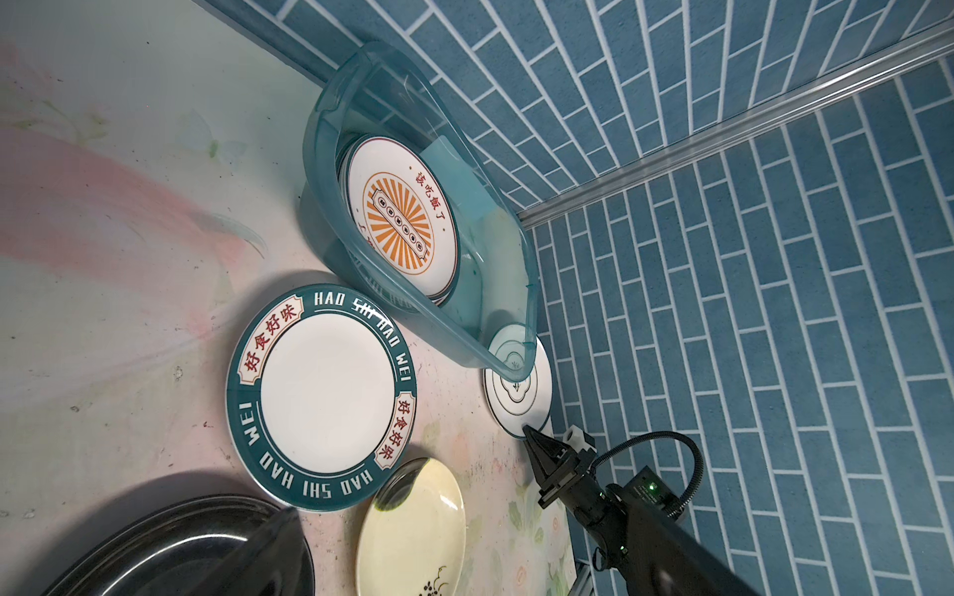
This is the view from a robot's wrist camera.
Judging by the image, how wide do you think the lettered plate at (323, 381) is? Give it in cm. 17.8 centimetres
Figure out whether the cream plate at (415, 522) or the lettered plate at (323, 381) is nearer the camera. the lettered plate
